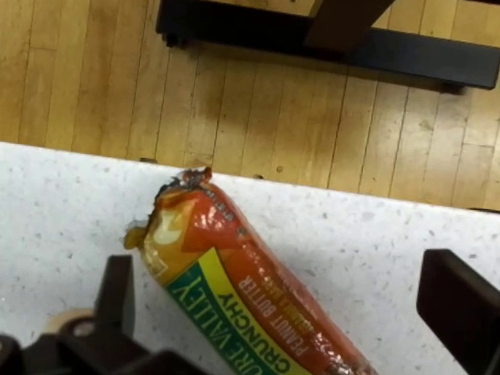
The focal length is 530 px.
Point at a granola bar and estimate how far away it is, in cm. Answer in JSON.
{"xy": [245, 293], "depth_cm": 19.6}
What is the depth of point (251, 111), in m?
1.00
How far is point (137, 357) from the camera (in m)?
0.10
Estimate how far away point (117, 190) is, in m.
0.23
